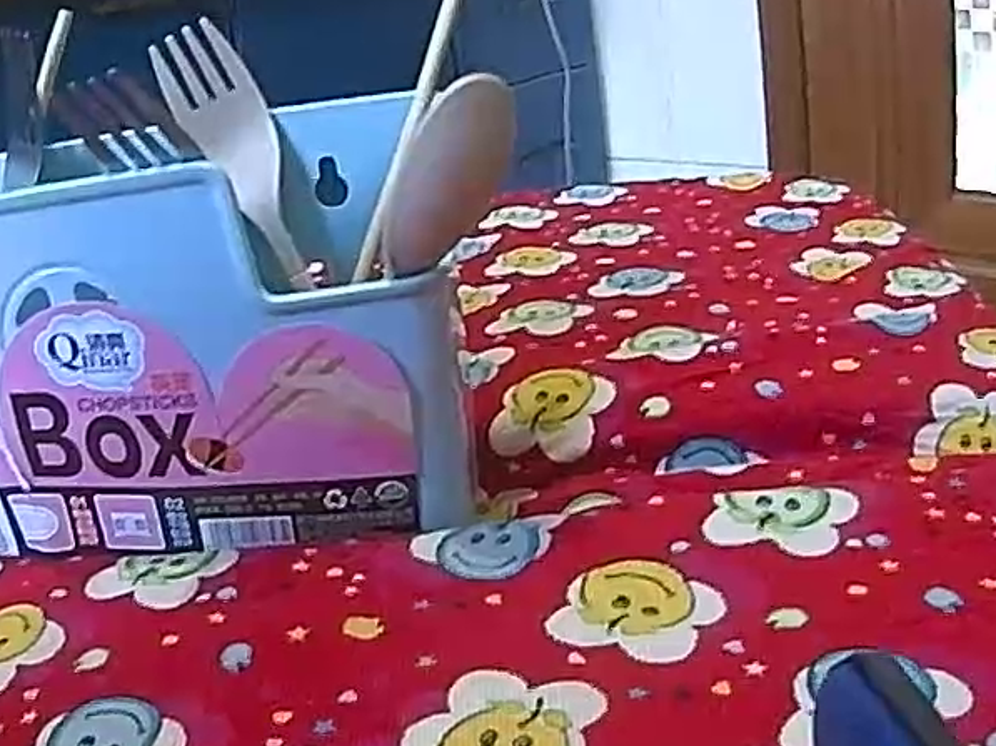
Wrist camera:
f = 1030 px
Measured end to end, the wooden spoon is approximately 51mm.
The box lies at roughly 259mm from the camera.
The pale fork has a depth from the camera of 292mm.
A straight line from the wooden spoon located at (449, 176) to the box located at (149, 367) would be 94mm long.
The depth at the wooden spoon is 222mm.
